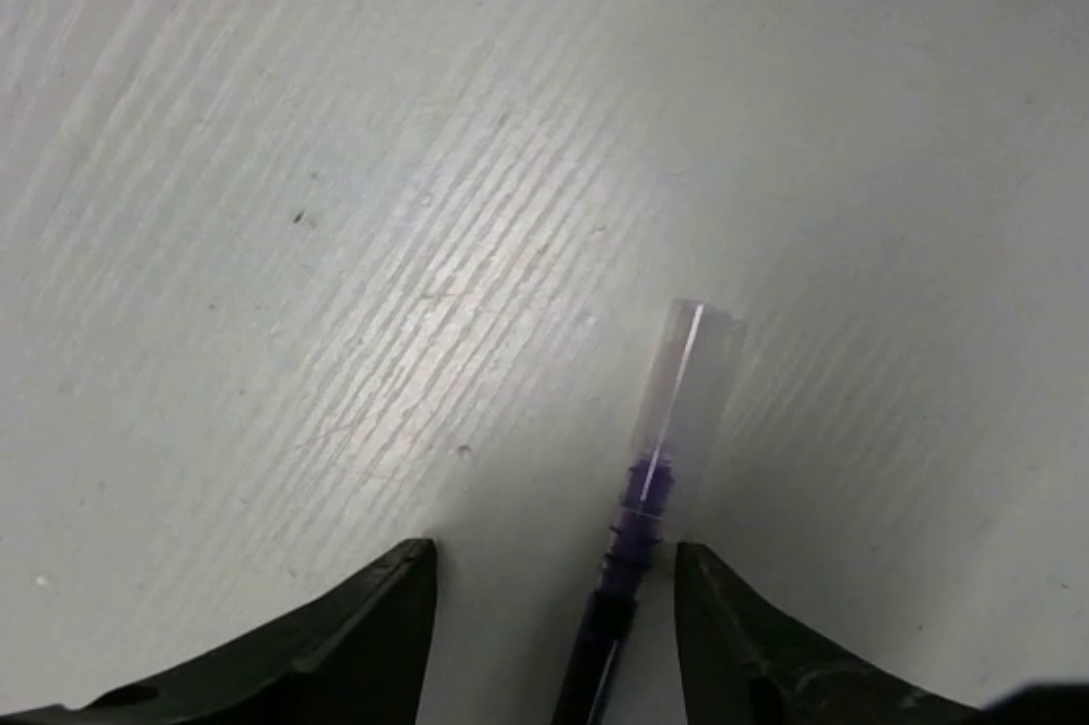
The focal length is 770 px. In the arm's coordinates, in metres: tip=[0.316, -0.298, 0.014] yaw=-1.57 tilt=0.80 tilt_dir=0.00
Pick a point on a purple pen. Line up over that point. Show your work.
Purple pen: pixel (682, 408)
Where the gripper would land: (551, 558)
Offset right in the picture ≈ 0.025 m
Offset up in the picture ≈ 0.030 m
Picture right, in the arm's axes = (cos(yaw), sin(yaw)) = (cos(-1.57), sin(-1.57)) = (0.001, -1.000)
Picture up, in the arm's axes = (-sin(yaw), cos(yaw)) = (1.000, 0.001)
Move = offset right · picture right + offset up · picture up = 0.025 · (0.001, -1.000) + 0.030 · (1.000, 0.001) = (0.030, -0.025) m
Goal = tip + move = (0.316, -0.298) + (0.030, -0.025) = (0.346, -0.323) m
Distance to move = √(0.030² + (-0.025)²) = 0.039 m
Already lined up (within 0.02 m)? 0.039 ≥ 0.02, so no
